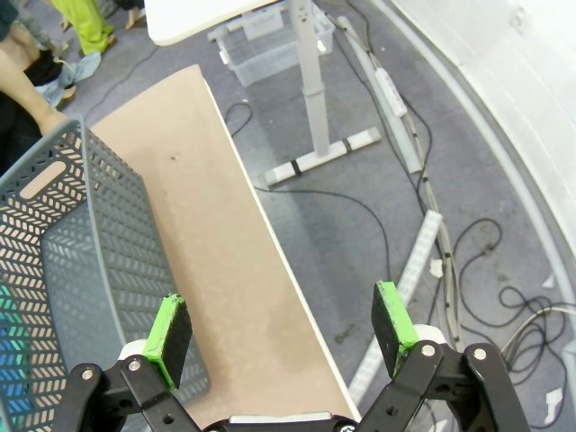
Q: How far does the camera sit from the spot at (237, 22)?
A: 1.5 meters.
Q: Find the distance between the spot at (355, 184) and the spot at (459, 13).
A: 0.9 meters.
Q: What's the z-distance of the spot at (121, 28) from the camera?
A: 1.9 meters.
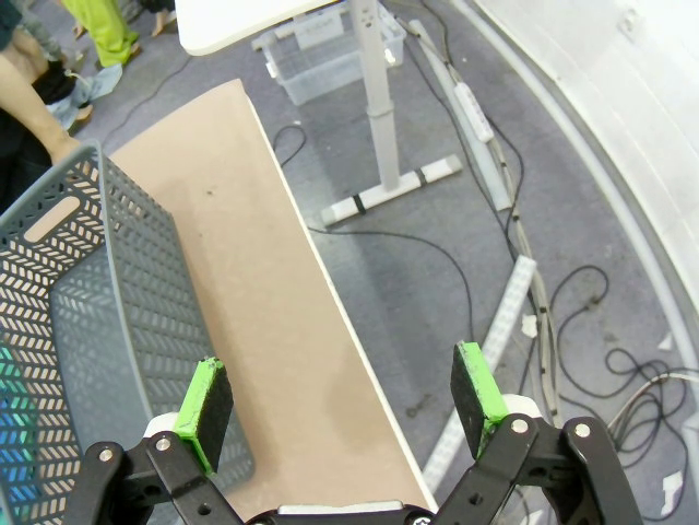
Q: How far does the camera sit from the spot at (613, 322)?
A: 1.1 meters.
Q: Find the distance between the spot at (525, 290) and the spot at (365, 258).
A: 0.5 meters.
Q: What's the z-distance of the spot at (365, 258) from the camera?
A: 1.3 meters.
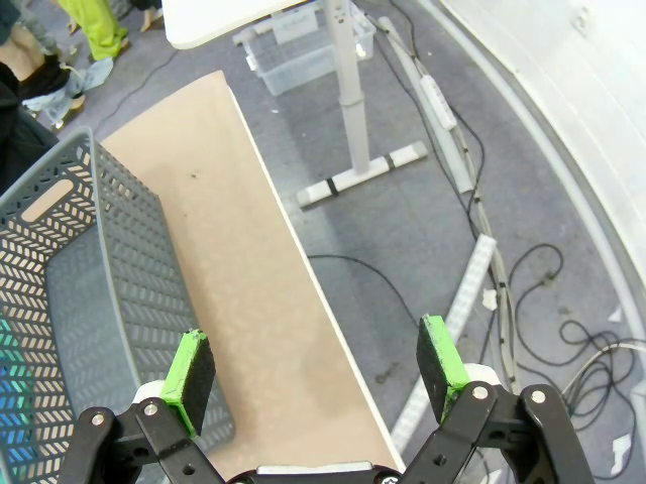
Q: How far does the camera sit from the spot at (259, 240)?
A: 0.3 meters.
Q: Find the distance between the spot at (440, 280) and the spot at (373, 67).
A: 1.0 meters.
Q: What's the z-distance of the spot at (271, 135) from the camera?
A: 1.4 meters.
